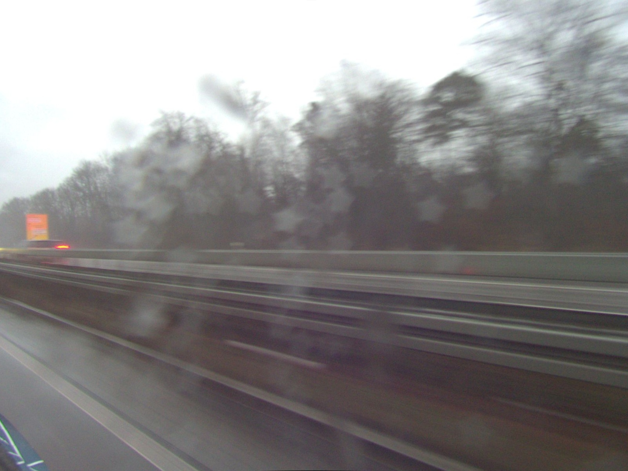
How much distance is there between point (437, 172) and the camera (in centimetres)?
3517

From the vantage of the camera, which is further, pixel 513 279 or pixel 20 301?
pixel 20 301

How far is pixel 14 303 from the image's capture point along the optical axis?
9.22m

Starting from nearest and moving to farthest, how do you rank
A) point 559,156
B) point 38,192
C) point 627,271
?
point 627,271, point 559,156, point 38,192

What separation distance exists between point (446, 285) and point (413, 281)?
0.29m

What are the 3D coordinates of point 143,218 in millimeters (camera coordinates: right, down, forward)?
(-28348, -2692, 65111)

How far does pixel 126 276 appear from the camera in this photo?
8045mm

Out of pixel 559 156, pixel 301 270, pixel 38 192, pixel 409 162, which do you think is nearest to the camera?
pixel 301 270

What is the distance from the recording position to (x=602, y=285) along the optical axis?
106 inches

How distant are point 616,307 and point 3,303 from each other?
40.0ft

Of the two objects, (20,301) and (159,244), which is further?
(159,244)

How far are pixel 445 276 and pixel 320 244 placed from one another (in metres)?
1.47

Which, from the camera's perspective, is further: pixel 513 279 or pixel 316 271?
pixel 316 271

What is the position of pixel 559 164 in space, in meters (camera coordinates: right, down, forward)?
(17.89, -5.04, 28.44)

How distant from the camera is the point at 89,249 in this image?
957 cm

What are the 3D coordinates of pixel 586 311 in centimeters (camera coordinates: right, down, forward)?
(228, 62, 328)

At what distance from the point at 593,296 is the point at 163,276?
278 inches

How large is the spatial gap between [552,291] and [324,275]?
212cm

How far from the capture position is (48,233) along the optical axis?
219 ft

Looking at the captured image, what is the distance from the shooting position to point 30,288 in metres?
11.6

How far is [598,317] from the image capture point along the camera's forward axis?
10.5ft

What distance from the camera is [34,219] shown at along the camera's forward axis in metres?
65.5

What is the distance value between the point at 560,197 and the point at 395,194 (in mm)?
13633
